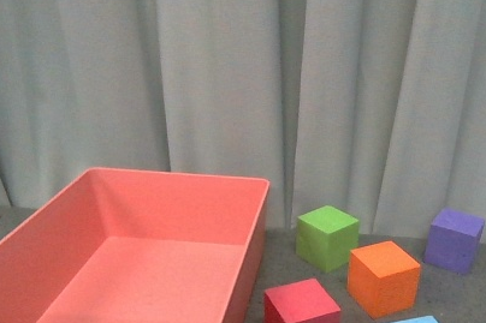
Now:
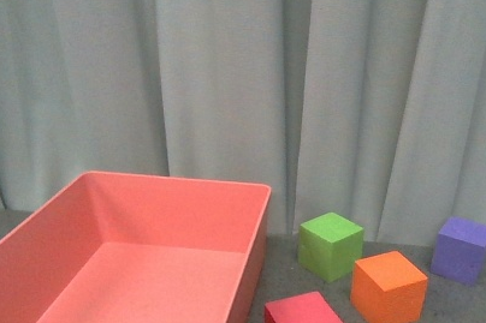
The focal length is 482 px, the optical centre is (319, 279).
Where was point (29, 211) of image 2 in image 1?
[35, 208]
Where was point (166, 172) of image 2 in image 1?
[168, 168]
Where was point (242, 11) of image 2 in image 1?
[240, 12]
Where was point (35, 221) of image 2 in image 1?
[41, 216]
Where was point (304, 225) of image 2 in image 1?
[302, 217]
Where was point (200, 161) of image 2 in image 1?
[200, 157]
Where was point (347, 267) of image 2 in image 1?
[343, 257]
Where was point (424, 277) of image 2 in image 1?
[417, 265]
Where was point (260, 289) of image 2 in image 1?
[259, 280]
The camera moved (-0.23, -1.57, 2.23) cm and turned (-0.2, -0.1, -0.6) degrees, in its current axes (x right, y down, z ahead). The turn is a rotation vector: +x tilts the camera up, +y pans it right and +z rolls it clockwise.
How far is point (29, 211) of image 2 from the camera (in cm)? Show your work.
In image 1: (35, 208)
Lens distortion: small
Corrected for the turn = (35, 208) rotated by (0.2, 0.1, 0.6) degrees = (37, 203)
Parallax in x = 37 − 29 = 8 px, too small to triangulate
Depth ≈ 74.5 cm
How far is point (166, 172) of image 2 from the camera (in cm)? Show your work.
In image 1: (168, 168)
Lens distortion: small
Corrected for the turn = (168, 168) rotated by (0.2, 0.1, 0.6) degrees = (170, 165)
Parallax in y = 165 − 172 = -7 px, too small to triangulate
Depth ≈ 71.1 cm
